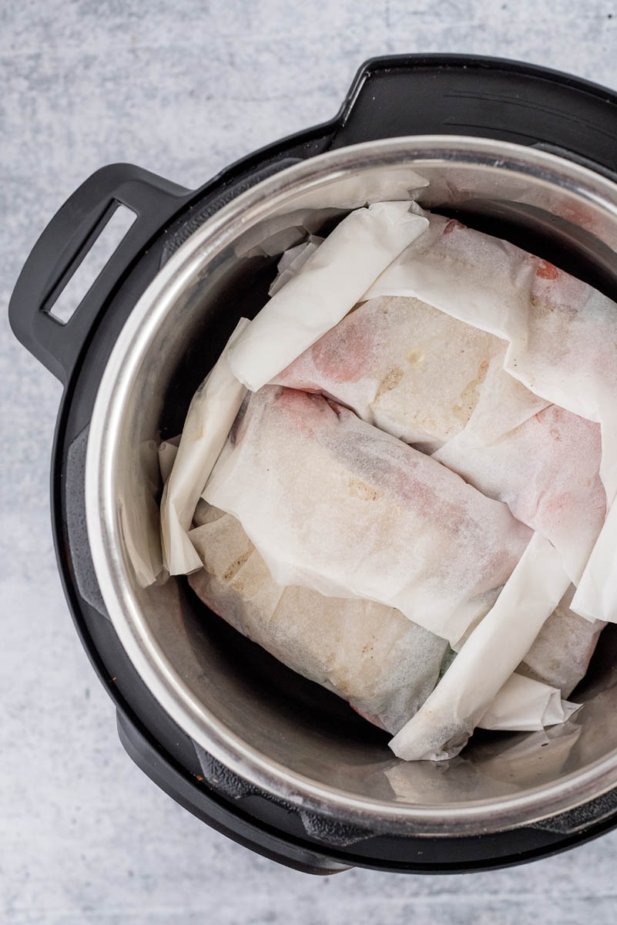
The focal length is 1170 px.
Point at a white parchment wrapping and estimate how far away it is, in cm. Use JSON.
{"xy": [343, 637], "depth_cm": 46.0}
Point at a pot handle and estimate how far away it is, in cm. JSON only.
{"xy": [75, 249], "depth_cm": 42.6}
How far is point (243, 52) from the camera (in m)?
0.541
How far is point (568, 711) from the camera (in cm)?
45.5
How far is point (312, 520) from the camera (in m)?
0.444
